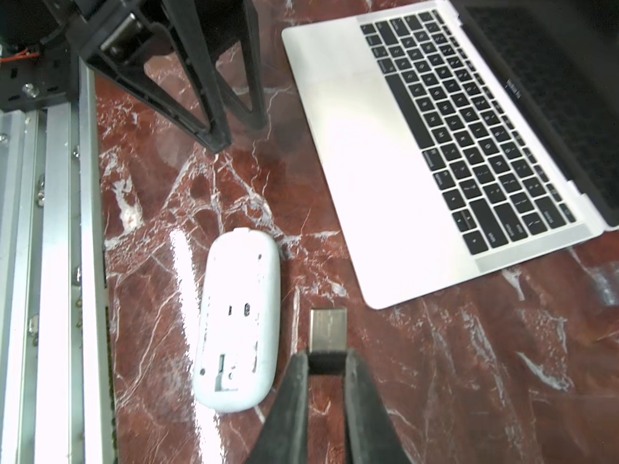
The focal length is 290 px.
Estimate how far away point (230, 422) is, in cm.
19.1
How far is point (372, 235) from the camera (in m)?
0.234
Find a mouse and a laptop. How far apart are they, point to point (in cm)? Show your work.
Mouse: pixel (240, 304), depth ≈ 19.6 cm
Laptop: pixel (520, 115), depth ≈ 28.5 cm
Gap across the image ≈ 29.3 cm
Depth gap = 28.5 - 19.6 = 8.9 cm
Distance = sqrt(gap across the image^2 + depth gap^2) = sqrt(29.3^2 + 8.9^2) = 30.6 cm
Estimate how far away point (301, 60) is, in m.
0.315
